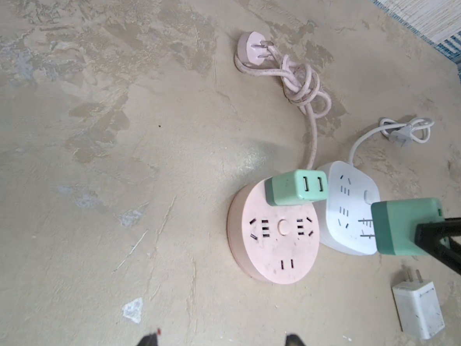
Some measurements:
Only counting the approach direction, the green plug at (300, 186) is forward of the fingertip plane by 13 cm.
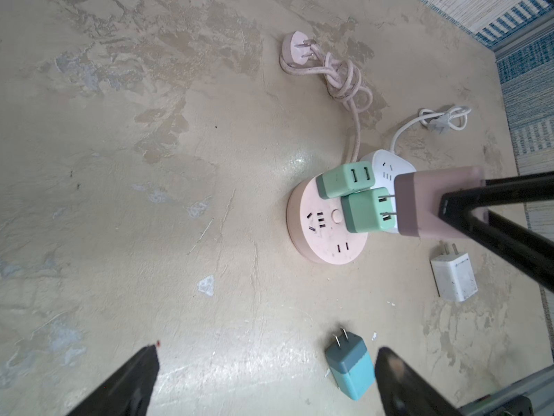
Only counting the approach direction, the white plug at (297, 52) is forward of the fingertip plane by 28 cm.
